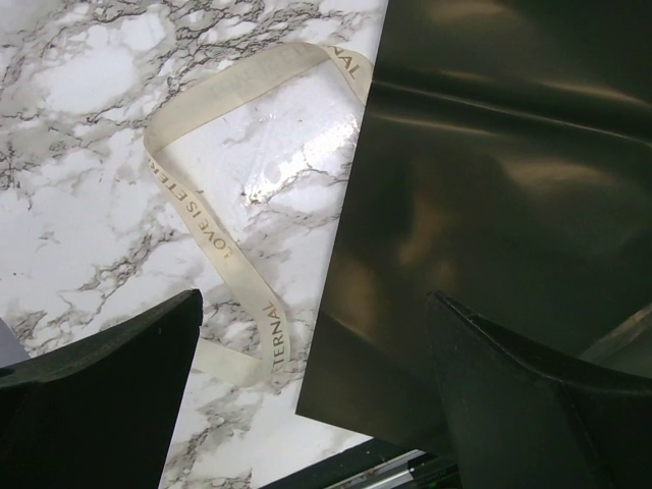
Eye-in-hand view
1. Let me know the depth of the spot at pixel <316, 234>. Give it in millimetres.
292 millimetres from the camera.
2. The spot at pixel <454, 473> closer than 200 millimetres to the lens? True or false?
false
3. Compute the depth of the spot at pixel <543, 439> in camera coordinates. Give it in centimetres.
The depth is 6.9 centimetres.
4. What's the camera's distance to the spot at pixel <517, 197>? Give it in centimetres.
The spot at pixel <517, 197> sits about 26.7 centimetres away.
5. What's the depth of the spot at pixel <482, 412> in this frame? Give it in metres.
Roughly 0.096 metres.
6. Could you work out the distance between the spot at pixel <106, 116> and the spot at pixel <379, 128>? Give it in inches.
The distance is about 7.9 inches.
